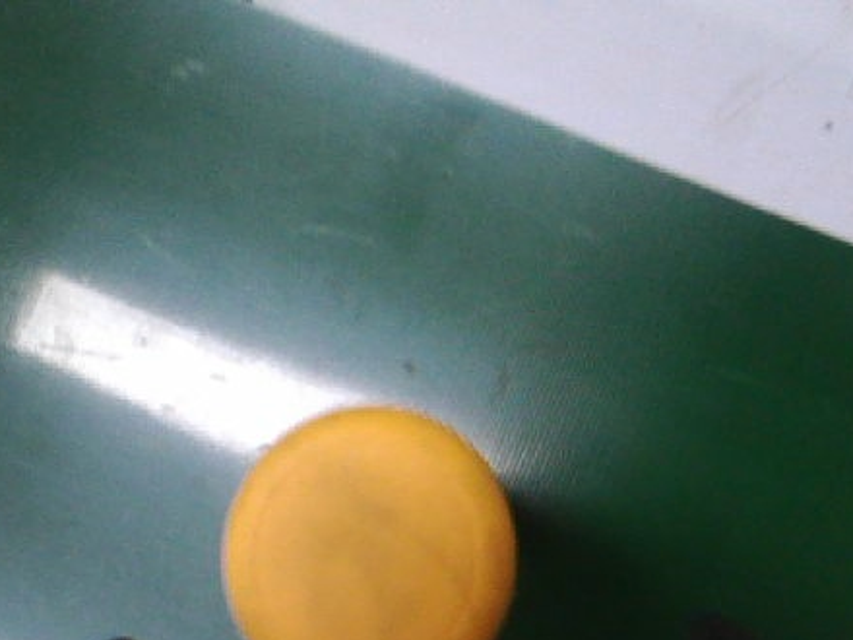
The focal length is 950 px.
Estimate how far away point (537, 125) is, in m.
0.192
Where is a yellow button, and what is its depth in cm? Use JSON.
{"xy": [369, 528], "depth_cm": 12.0}
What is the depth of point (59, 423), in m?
0.196
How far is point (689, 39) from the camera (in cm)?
26.0
